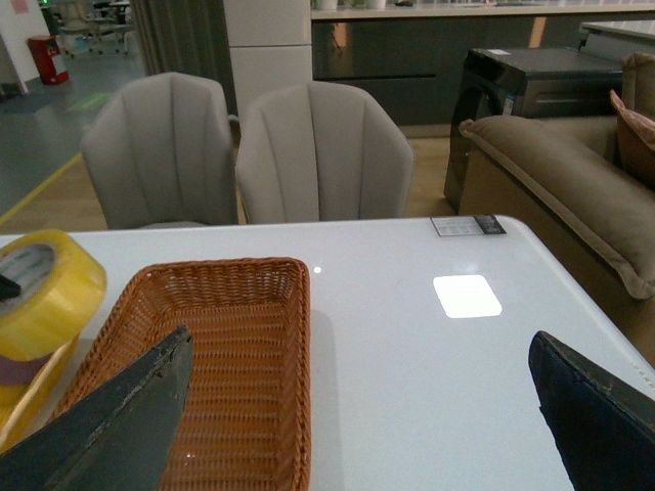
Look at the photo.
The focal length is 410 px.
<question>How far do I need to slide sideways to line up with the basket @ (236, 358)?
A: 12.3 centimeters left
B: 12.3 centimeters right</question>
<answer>A: 12.3 centimeters left</answer>
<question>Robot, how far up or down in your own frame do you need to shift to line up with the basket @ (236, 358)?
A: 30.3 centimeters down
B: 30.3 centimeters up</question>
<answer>A: 30.3 centimeters down</answer>
